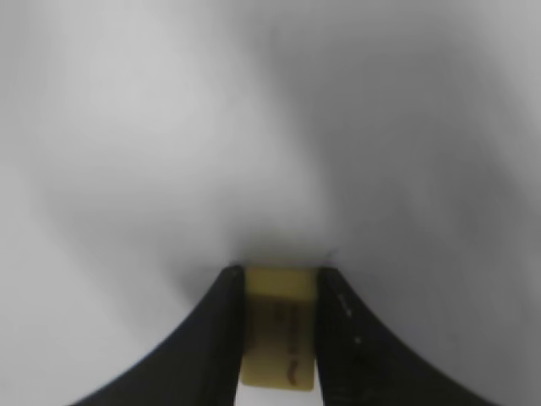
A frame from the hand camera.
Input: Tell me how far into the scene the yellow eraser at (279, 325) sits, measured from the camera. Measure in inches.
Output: 4.4
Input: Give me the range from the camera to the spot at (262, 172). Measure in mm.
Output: 115
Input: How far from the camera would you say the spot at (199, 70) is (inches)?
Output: 4.2
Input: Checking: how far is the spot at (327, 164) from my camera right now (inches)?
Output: 4.4
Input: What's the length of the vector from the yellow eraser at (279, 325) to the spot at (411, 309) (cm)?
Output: 4.4
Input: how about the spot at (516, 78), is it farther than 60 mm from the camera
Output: yep
